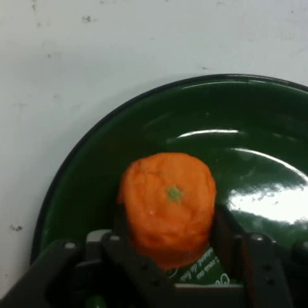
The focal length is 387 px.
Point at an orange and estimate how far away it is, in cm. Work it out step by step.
Pixel: (168, 205)
Endpoints: (151, 155), (194, 261)
Span in pixels = sqrt((194 - 151)^2 + (261 - 155)^2) = 114 px
Real span: about 5.2 cm
Depth = focal length * real span / span in pixels = 387 * 5.2 / 114 = 17.7 cm
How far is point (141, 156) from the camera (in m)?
0.250
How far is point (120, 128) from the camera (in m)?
0.241
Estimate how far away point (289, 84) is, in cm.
23.7
